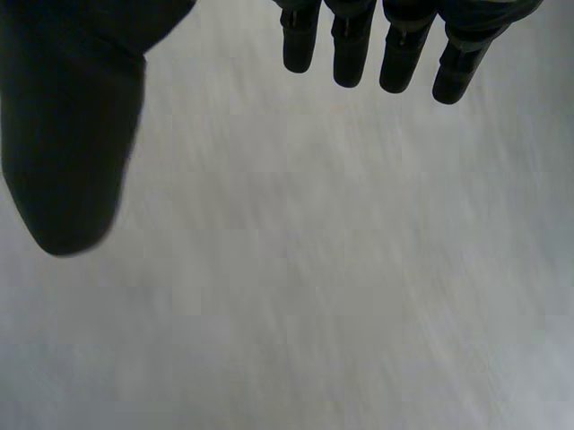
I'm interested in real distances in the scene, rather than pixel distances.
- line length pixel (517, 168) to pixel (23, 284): 42.9 inches
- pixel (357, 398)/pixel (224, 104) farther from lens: Pixel (357, 398)
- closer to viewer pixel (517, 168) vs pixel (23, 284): Pixel (23, 284)
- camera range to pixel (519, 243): 36.8 inches
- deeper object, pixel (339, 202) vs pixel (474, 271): Pixel (474, 271)
